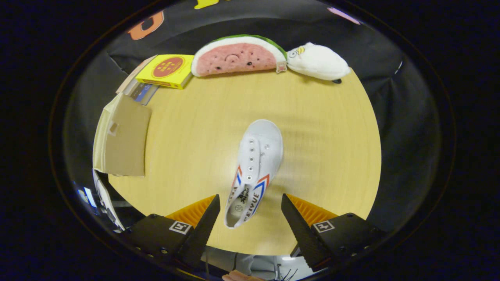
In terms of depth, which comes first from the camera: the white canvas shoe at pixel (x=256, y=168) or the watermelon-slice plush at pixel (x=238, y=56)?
the white canvas shoe
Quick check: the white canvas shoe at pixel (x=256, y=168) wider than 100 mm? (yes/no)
no
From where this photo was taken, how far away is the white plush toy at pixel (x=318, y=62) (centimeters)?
22.3 cm
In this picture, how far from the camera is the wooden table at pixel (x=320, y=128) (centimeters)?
26.0 cm
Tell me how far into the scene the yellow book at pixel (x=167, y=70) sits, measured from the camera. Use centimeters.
30.0 cm
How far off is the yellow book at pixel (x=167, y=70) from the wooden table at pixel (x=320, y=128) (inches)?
21.7 in
